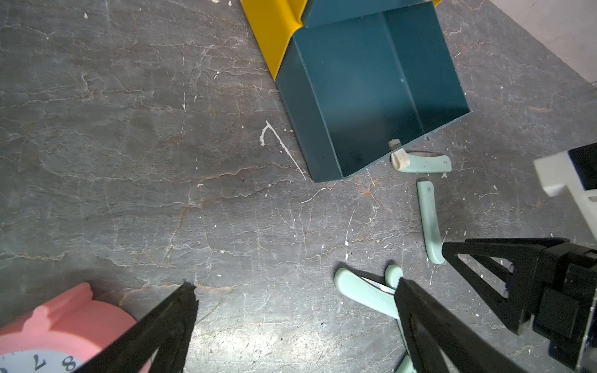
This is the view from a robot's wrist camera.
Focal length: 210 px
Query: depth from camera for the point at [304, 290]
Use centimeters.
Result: 20.6
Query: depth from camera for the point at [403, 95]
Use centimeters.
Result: 27.8
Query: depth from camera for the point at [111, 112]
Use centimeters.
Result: 17.3
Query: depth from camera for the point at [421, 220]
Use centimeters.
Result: 26.7
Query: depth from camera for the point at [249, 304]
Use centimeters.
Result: 18.8
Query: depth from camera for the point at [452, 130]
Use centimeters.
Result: 30.8
